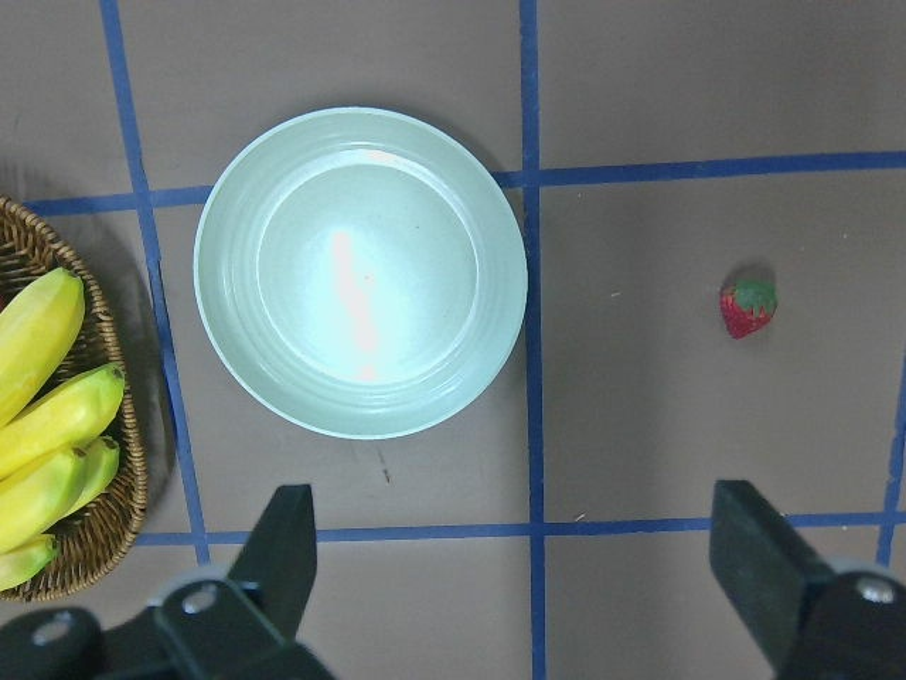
- Pushed sideways the long way to the frame's border, which border does the strawberry located at <746, 301> hit, right or left?
- left
- Which side of the gripper, from the camera's view, would a correct description put the strawberry located at <746, 301> on, left or right?
- right
